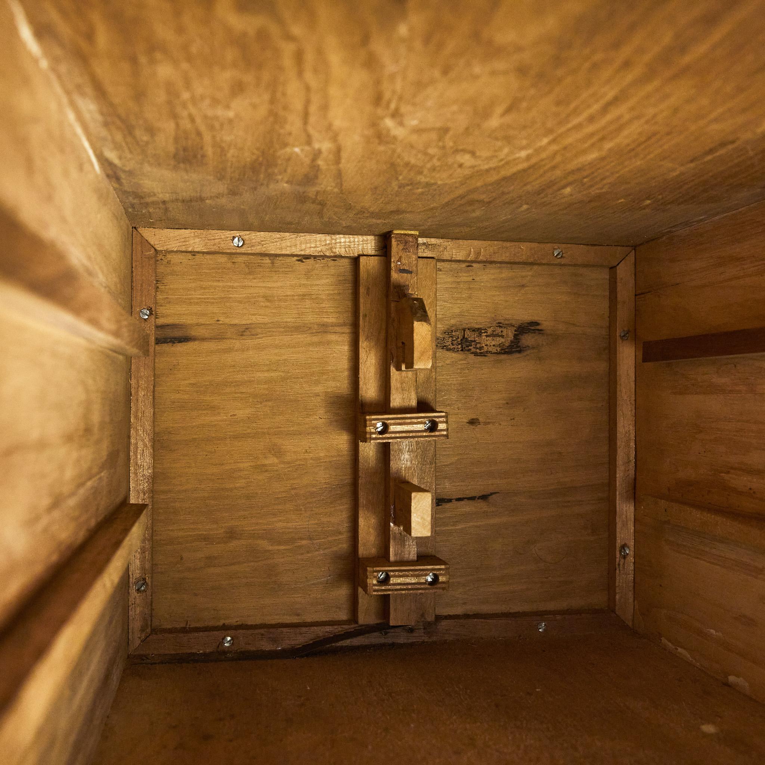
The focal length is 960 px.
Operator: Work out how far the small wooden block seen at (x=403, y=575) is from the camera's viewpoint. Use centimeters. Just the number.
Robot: 64.3
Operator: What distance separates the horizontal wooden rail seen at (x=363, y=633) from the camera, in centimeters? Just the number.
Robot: 66.5
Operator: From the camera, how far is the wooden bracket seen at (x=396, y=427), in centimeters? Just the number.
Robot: 63.9
